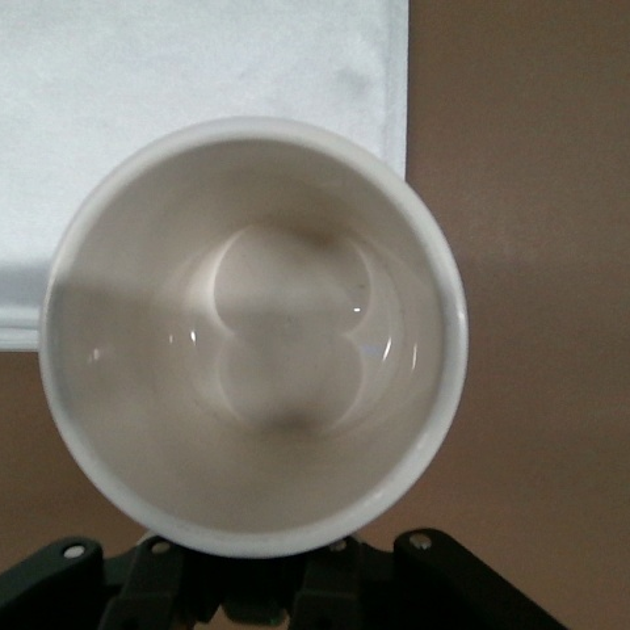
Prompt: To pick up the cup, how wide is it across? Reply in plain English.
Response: Probably around 0.091 metres.

